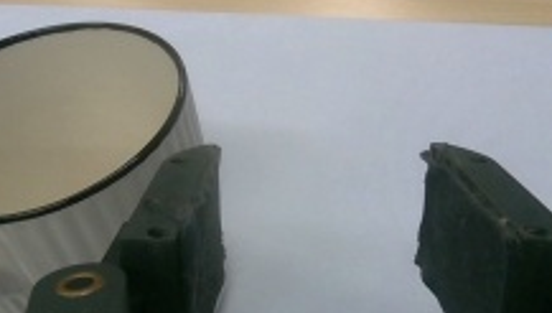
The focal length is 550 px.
<question>What is the distance between the camera and the surface at [36, 156] in cm? Roughly is fine.</question>
<answer>Roughly 20 cm.</answer>
<question>the depth at the surface at [532, 21] in cm? Roughly is fine.</question>
<answer>That's 38 cm.</answer>
<question>What depth would a depth sensor at the camera report for the surface at [540, 8] in cm? Roughly is fine.</question>
<answer>Roughly 39 cm.</answer>
<question>What distance separates the surface at [120, 156] from the camera in cm? Roughly is fine.</question>
<answer>It's about 21 cm away.</answer>
<question>Estimate the distance from the camera to the surface at [92, 3]. Measure in cm. Roughly is fine.</question>
<answer>Roughly 45 cm from the viewpoint.</answer>
<question>the depth at the surface at [268, 237] in cm? Roughly is fine.</question>
<answer>The camera is 24 cm from the surface at [268, 237].</answer>
<question>does the surface at [255, 21] sit further than 20 cm away from the lens</question>
<answer>Yes.</answer>
